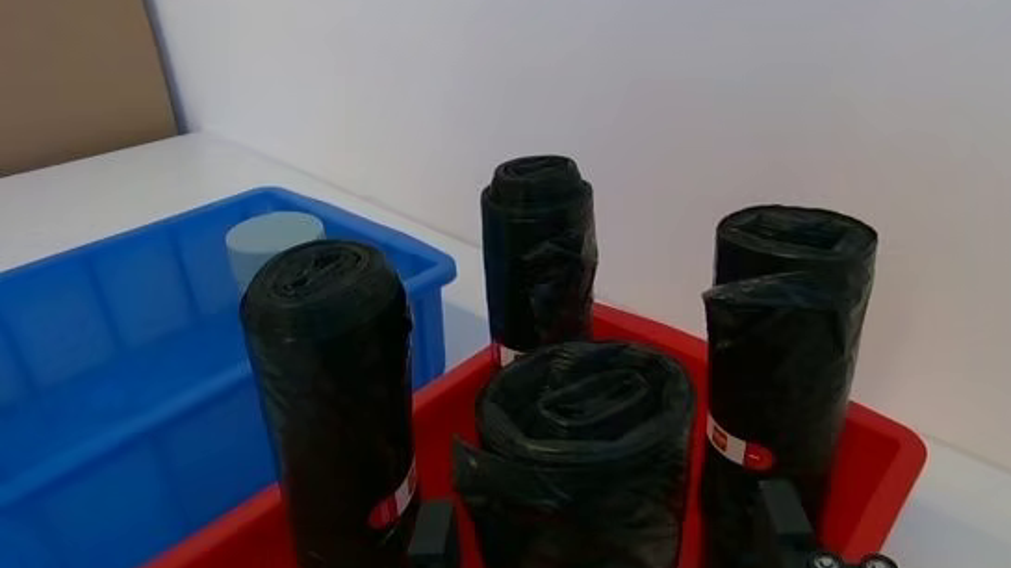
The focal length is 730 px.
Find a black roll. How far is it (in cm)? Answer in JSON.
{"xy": [570, 487], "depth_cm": 13.8}
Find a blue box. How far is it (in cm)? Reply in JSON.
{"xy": [134, 437], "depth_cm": 27.5}
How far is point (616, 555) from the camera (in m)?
0.150
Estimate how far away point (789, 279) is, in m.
0.204
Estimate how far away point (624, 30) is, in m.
0.402
